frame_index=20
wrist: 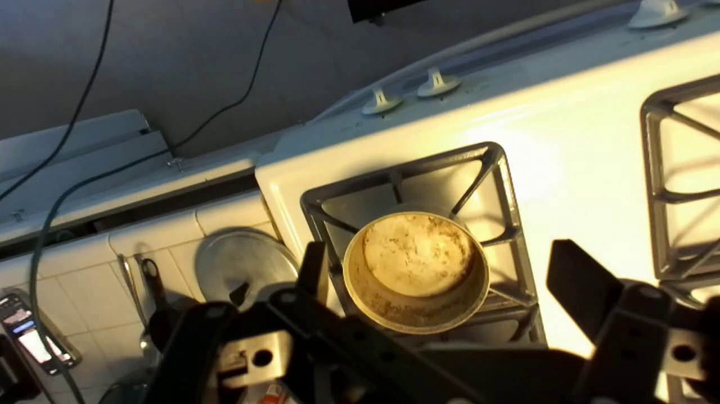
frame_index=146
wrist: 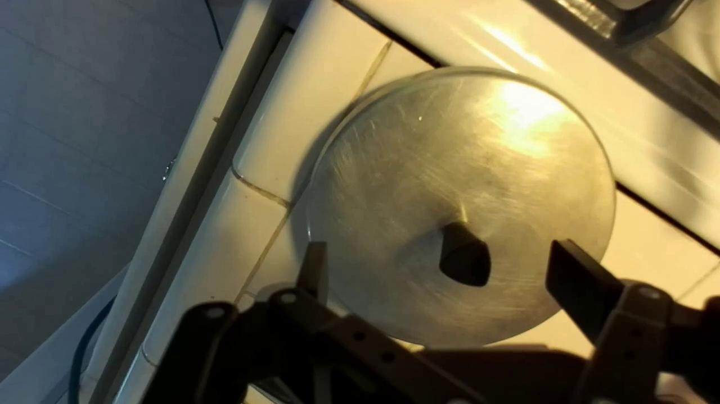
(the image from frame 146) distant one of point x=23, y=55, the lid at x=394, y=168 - Point x=23, y=55.
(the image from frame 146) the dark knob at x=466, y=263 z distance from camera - 174 millimetres.
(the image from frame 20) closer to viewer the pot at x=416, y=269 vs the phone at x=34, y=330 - The pot.
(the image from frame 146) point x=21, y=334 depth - 1588 millimetres.
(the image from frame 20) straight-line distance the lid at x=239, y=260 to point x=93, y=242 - 254 millimetres.
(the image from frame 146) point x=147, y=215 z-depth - 1340 millimetres.
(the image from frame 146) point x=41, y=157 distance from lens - 1287 millimetres.
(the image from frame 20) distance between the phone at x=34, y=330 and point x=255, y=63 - 1036 millimetres.
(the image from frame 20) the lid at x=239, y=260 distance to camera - 561 millimetres.
